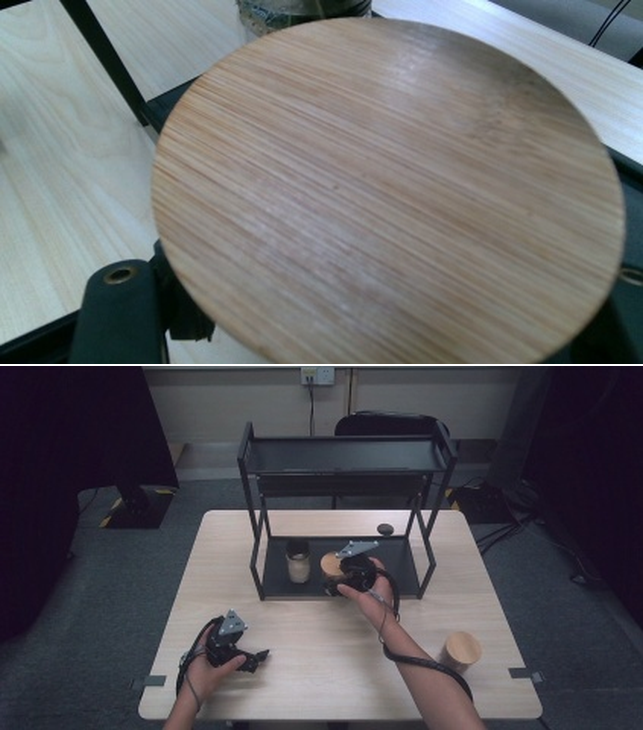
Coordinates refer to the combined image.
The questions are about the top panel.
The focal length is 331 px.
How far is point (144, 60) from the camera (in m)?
0.264
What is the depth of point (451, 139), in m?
0.070
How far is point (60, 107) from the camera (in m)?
0.234
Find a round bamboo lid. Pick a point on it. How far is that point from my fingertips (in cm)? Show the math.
Where the fingertips would meet: pixel (347, 200), depth ≈ 11.2 cm
Round bamboo lid: pixel (379, 188), depth ≈ 6.5 cm
Forward = object depth − fingertip depth = 6.5 − 11.2 = -4.7 cm
Right of the fingertips ≈ 0.3 cm
Down from the fingertips ≈ -0.5 cm
Straight-line distance = √(forward² + right² + down²) = √((-4.7)² + 0.3² + (-0.5)²) = 4.7 cm
